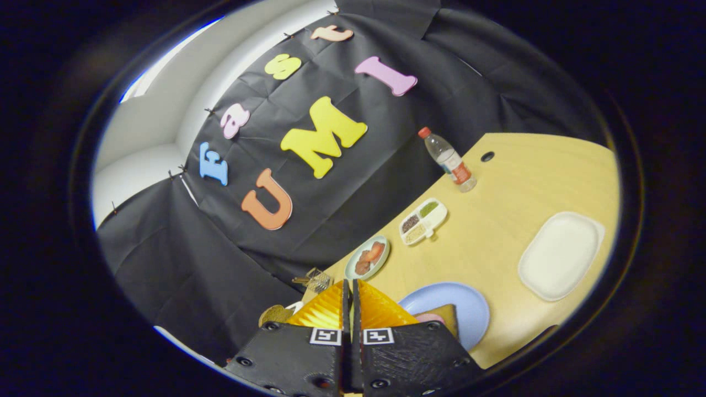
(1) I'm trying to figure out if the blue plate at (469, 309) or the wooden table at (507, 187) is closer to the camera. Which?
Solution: It's the blue plate.
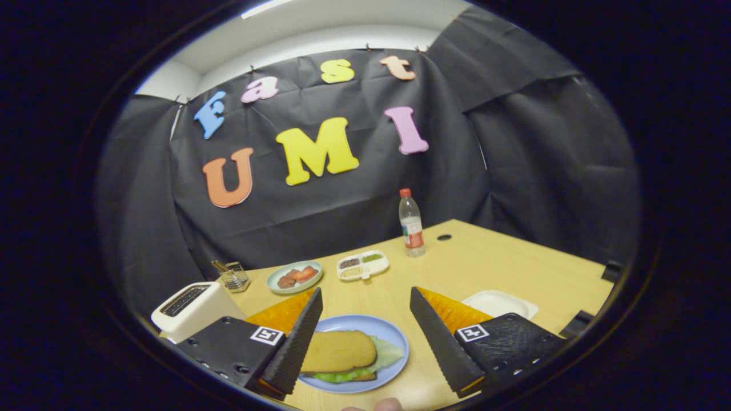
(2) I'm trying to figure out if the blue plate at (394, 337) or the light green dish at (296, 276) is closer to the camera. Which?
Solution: It's the blue plate.
